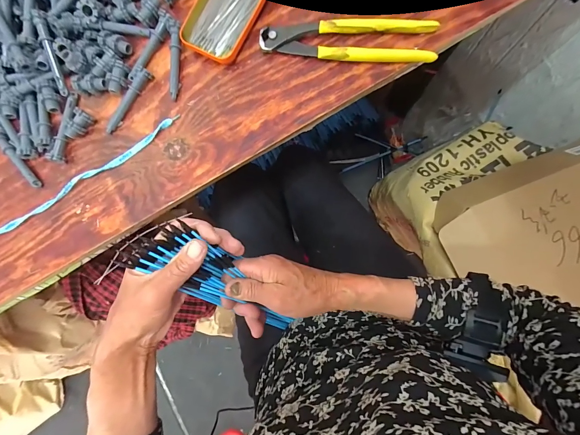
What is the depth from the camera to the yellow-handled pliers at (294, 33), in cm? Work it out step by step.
Edges: (260, 31), (435, 31)
Physical span across the line of sight ~ 20.6 cm
Apparent span = 435 - 260 = 175 px
Focal length ~ 290 px
Depth = focal length * physical span / apparent span = 290 * 20.6 / 175 = 34.1 cm
